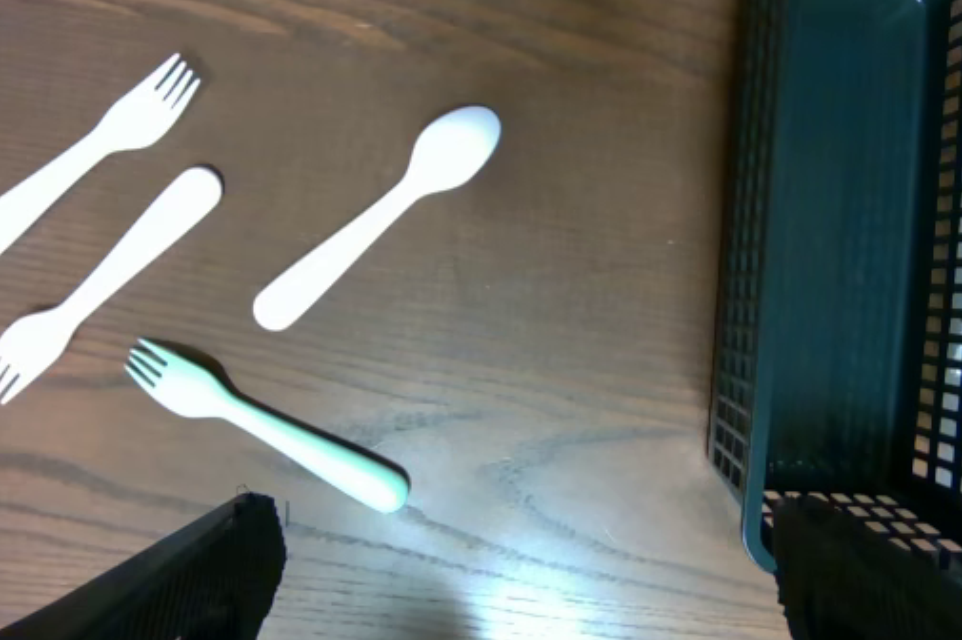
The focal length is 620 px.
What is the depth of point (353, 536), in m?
0.324
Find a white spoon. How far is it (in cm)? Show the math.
Pixel: (458, 143)
Endpoints: (271, 330), (490, 111)
Size in pixels = √((490 - 271)² + (330 - 111)²) = 310 px
Actual size ≈ 15.9 cm
Distance from the camera = focal length · actual size / size in pixels = 620 · 15.9 / 310 = 31.8 cm
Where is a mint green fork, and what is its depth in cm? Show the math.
Pixel: (181, 385)
Endpoints: (131, 359), (402, 503)
Size in pixels = √((402 - 131)² + (503 - 359)²) = 307 px
Actual size ≈ 15.6 cm
Distance from the camera = focal length · actual size / size in pixels = 620 · 15.6 / 307 = 31.5 cm
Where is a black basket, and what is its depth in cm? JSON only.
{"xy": [919, 79], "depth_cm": 32.5}
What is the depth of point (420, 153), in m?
0.314
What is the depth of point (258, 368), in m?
0.319
